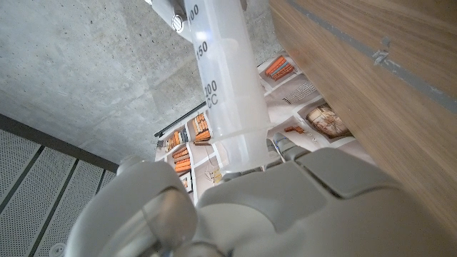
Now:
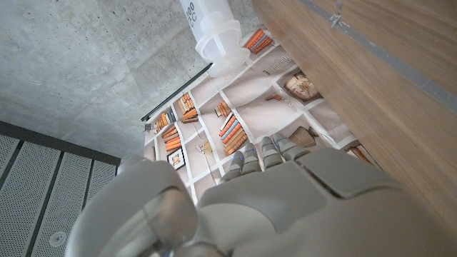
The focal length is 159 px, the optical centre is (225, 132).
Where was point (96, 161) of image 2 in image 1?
[107, 171]
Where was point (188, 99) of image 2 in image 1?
[203, 120]
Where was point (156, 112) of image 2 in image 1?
[170, 129]
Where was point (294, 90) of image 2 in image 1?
[318, 123]
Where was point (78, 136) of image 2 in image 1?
[94, 145]
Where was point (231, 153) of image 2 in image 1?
hidden
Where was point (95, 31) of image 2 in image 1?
[121, 51]
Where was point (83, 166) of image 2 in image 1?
[95, 175]
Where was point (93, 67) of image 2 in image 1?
[116, 83]
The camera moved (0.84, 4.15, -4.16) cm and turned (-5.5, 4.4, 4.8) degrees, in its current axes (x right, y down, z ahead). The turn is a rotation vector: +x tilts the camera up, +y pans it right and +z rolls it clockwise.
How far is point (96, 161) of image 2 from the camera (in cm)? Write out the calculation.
Match in image 1: (107, 171)
Lens distortion: small
With the camera's turn undone = (107, 171) rotated by (5.5, -4.4, -4.8) degrees = (93, 168)
Disparity in y = 168 - 161 = 7 px, too small to triangulate
Depth by eye ≈ 130.2 cm
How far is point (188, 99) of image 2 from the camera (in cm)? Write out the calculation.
Match in image 1: (203, 120)
Lens distortion: small
With the camera's turn undone = (203, 120) rotated by (5.5, -4.4, -4.8) degrees = (188, 107)
Disparity in y = 107 - 99 = 8 px, too small to triangulate
Depth by eye ≈ 93.6 cm
